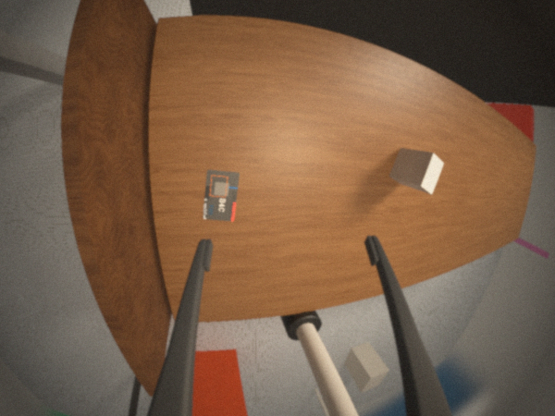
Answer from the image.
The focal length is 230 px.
1. Does the camera see pixel x=343, y=126 at a greater distance than pixel x=472, y=173?
A: No B: Yes
A: No
2. Given 7 inches, is the box located at x=416, y=169 nearer the camera than that?
A: No B: Yes
A: No
3. Which one's further back, the card located at x=220, y=195 or pixel x=355, y=327?
A: the card located at x=220, y=195 B: pixel x=355, y=327
B: pixel x=355, y=327
4. Does pixel x=277, y=360 or pixel x=244, y=326 sit farther from the camera?
A: pixel x=244, y=326 B: pixel x=277, y=360
B: pixel x=277, y=360
5. Depth estimate for pixel x=211, y=74, please.
A: 12.2 inches B: 6.5 inches C: 1.8 inches D: 3.4 inches
A: 12.2 inches
6. How far away does pixel x=238, y=55 sit from the point where this was shot?
A: 25.0 inches B: 51.1 inches C: 12.2 inches
C: 12.2 inches
